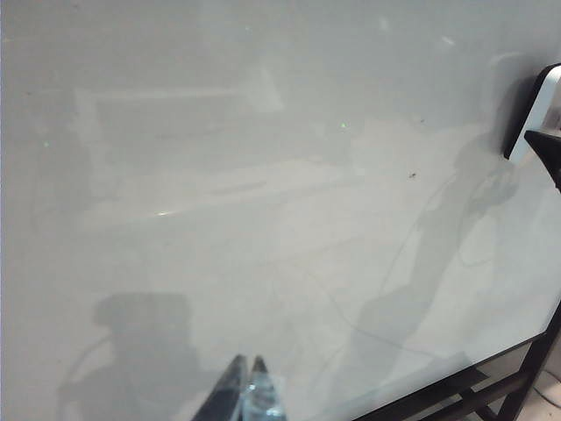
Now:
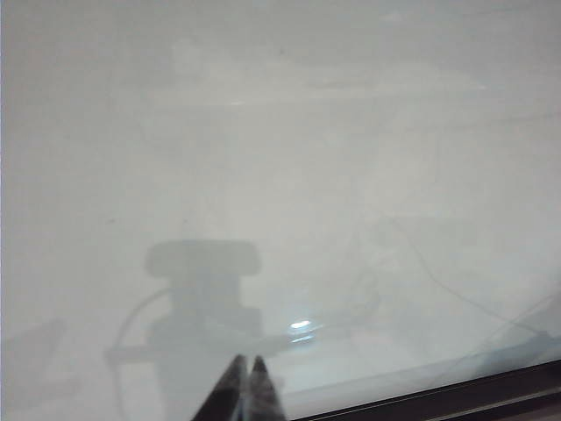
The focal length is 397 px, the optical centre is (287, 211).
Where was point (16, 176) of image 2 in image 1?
out of view
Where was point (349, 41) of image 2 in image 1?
[202, 237]
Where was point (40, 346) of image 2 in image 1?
out of view
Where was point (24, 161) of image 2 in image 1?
out of view
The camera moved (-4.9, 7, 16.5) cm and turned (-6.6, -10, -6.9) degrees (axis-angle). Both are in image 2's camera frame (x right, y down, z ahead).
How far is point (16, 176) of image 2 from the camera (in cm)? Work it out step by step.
In image 1: out of view, so can't triangulate
Depth ≈ 22.5 cm
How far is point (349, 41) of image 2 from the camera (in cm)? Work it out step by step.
In image 1: (202, 237)
Lens distortion: small
Without the rotation = (202, 237) rotated by (6.6, 10, 6.9) degrees = (273, 185)
Disparity in y = 185 - 41 = 144 px
Pixels from centre = 185 - 211 = -26 px
Depth = (focal length * move down - pixels from centre * move ahead) / disparity = (397 * 7 - (-26) * 16.5) / 144 = (2779 - (-429)) / 144 = 3208 / 144 = 22.3 cm
